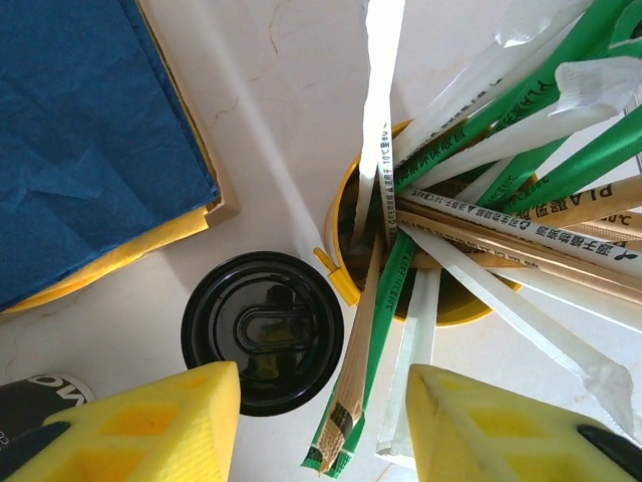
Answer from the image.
For this photo, is pixel <82, 415> or pixel <540, 44> closer to the camera?
A. pixel <82, 415>
B. pixel <540, 44>
A. pixel <82, 415>

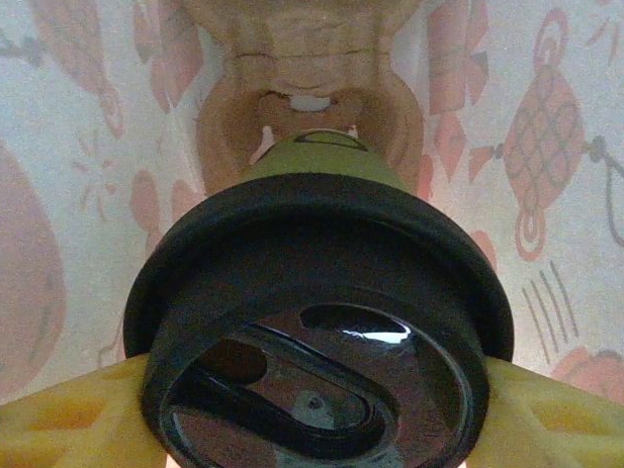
For this photo, is pixel <266, 271> or pixel <94, 78> closer to the camera?
A. pixel <94, 78>
B. pixel <266, 271>
B. pixel <266, 271>

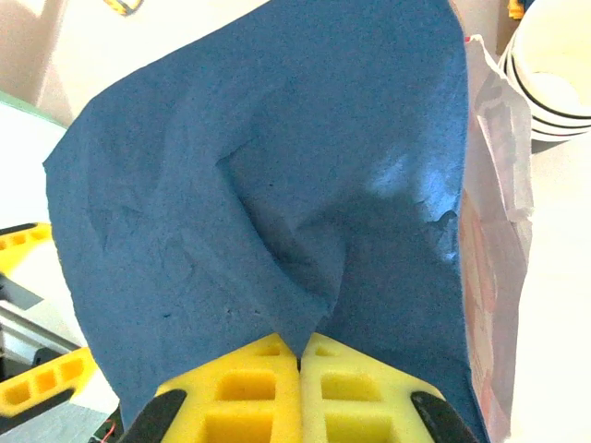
For this photo, is pixel <58, 76> or pixel <188, 341> closer to the camera?
A. pixel <188, 341>
B. pixel <58, 76>
A. pixel <188, 341>

